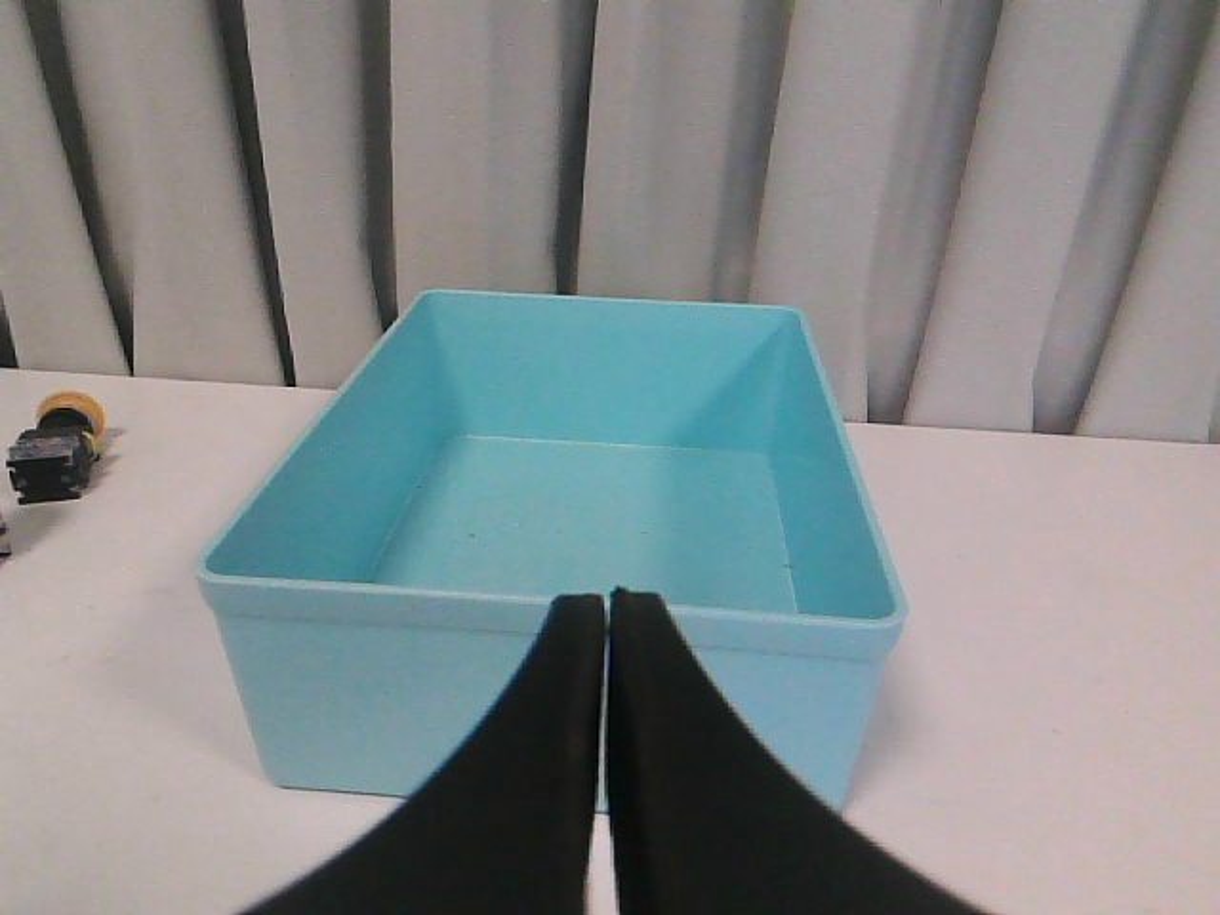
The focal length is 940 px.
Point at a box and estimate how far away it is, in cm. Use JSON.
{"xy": [527, 448], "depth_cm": 61.8}
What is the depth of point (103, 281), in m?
0.70
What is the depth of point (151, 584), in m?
0.49
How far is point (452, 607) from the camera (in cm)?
31.2
